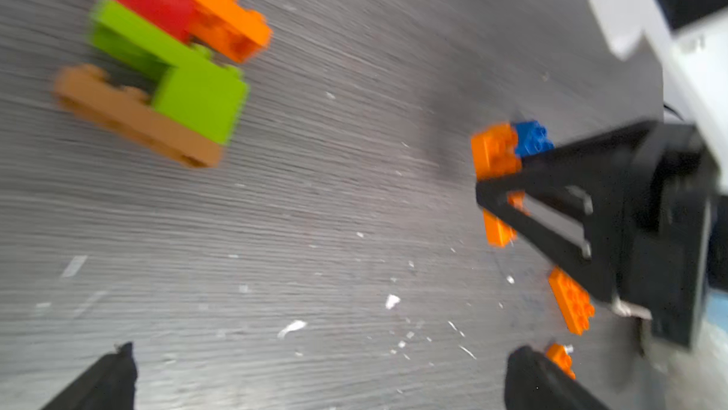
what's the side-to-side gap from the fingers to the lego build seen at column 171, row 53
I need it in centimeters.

left: 5.7 cm

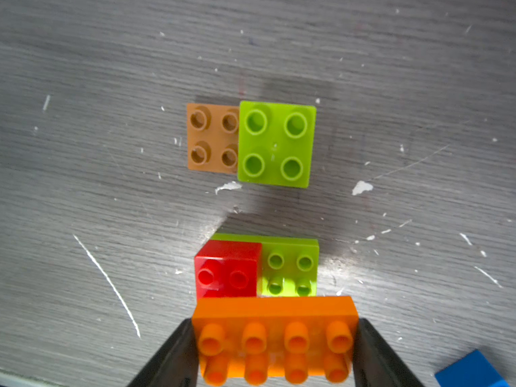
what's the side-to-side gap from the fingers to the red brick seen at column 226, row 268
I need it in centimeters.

left: 2.8 cm

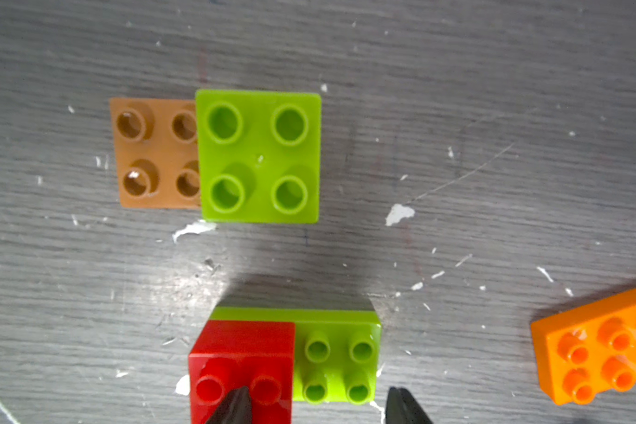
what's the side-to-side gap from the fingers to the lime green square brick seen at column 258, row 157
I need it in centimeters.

left: 1.8 cm

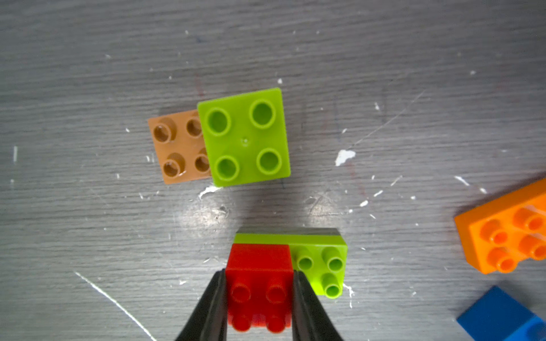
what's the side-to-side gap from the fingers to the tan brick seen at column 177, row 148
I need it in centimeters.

left: 4.3 cm

